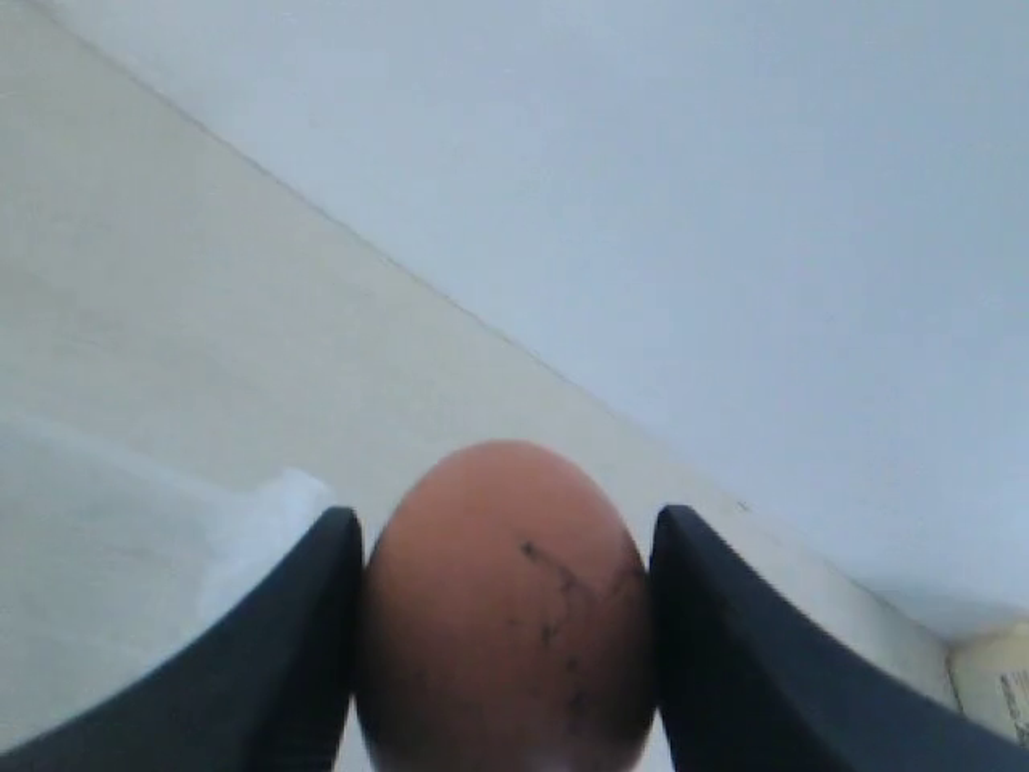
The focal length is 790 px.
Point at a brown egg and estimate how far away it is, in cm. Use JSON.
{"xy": [507, 620], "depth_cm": 9.4}
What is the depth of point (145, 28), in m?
0.41
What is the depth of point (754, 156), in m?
0.47
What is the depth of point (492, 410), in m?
0.55
